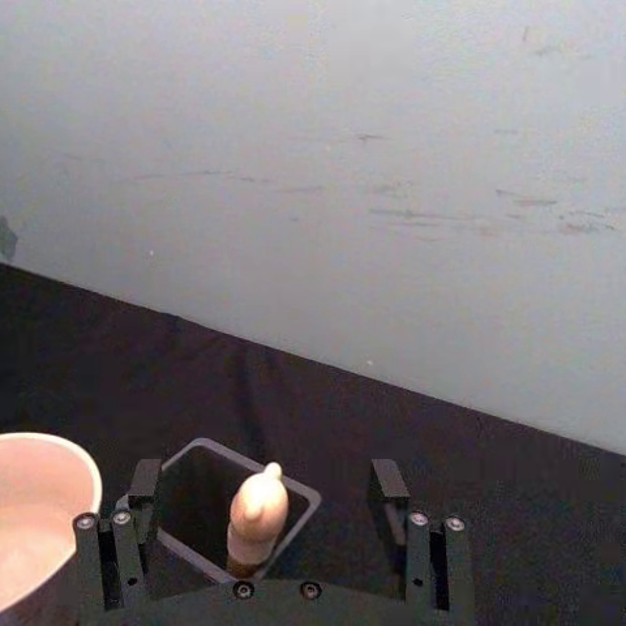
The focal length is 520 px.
[request] Before the grasp: does the small stirring spoon fit within a 36 mm grip aperture? Yes or no?
[reply] Yes
[request] How far does the small stirring spoon lie from the point of view of this shot (millimeters)? A rough figure will do. Just the number.
[reply] 148
